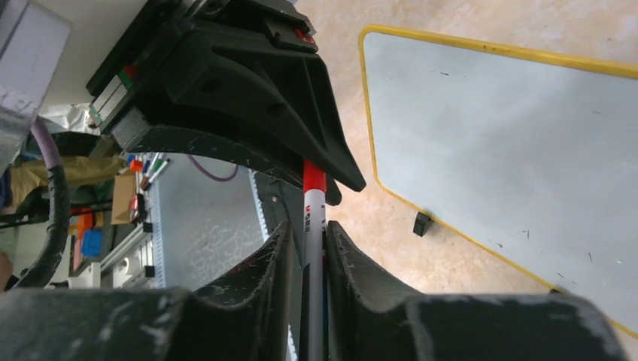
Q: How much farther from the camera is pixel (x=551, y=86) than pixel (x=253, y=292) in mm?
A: Measured from the camera, pixel (x=551, y=86) sits behind pixel (x=253, y=292) by 132 millimetres.
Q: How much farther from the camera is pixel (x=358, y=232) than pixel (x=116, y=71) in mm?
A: Measured from the camera, pixel (x=358, y=232) sits behind pixel (x=116, y=71) by 357 millimetres.
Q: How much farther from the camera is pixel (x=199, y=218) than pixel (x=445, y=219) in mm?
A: Measured from the camera, pixel (x=199, y=218) sits behind pixel (x=445, y=219) by 359 millimetres.
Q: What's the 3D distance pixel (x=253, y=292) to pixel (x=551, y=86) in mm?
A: Pixel (x=253, y=292) and pixel (x=551, y=86) sit about 223 millimetres from each other.
